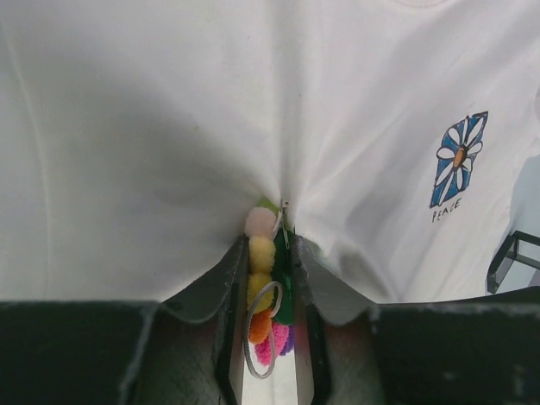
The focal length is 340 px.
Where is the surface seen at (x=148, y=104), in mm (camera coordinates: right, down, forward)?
(-38, -31, 107)

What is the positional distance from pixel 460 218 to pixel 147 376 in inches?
13.50

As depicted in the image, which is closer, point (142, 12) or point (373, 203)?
point (142, 12)

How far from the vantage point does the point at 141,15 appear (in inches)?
3.83

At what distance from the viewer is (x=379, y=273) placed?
0.810 ft

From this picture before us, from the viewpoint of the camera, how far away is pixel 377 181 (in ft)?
0.682

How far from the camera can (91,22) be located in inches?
3.55

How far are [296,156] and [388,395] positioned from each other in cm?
12.2

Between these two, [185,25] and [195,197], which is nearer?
[185,25]

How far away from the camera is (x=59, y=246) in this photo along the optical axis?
10.2 cm

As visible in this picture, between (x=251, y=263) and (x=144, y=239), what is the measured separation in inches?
1.66

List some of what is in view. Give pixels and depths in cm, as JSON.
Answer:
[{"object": "flower emblem", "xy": [460, 160], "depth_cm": 28.1}, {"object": "brooch", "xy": [260, 284], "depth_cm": 13.4}]

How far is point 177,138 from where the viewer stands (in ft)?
0.381

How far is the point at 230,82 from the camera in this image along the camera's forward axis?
123mm

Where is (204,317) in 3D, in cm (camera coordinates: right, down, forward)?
(-1.3, 2.3, 6.7)

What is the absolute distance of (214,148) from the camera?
0.127m

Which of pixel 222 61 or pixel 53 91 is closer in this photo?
pixel 53 91

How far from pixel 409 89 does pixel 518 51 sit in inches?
6.40
